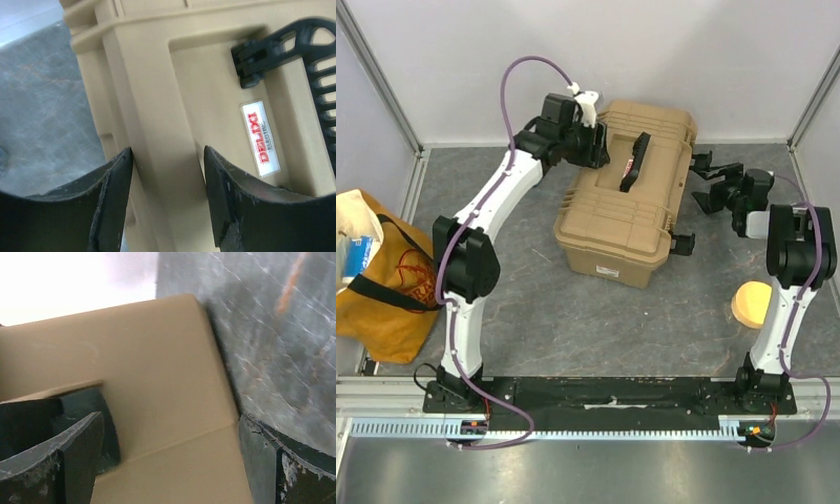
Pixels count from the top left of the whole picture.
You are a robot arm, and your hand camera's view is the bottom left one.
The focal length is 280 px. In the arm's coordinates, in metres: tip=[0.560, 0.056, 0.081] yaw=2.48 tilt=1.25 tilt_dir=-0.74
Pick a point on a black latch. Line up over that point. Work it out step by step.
Black latch: pixel (93, 416)
Where the gripper would land: (277, 388)
Gap right in the picture ≈ -0.005 m
Gap up in the picture ≈ 0.011 m (as if seen from straight overhead; perspective puts the point's pixel below the landing spot)
Picture right, in the arm's axes = (cos(yaw), sin(yaw)) = (cos(2.48), sin(2.48)) = (-0.789, 0.614)
Picture up, in the arm's axes = (-sin(yaw), cos(yaw)) = (-0.614, -0.789)
Move = gap right * picture right + gap up * picture up = -0.005 * (-0.789, 0.614) + 0.011 * (-0.614, -0.789) = (-0.003, -0.012) m
Goal = tip + move = (0.560, 0.056) + (-0.003, -0.012) = (0.557, 0.044) m
Distance to move = sqrt((-0.003)^2 + (-0.012)^2) = 0.012 m
Lined up before the move (within 0.02 m)? 0.012 < 0.02, so yes
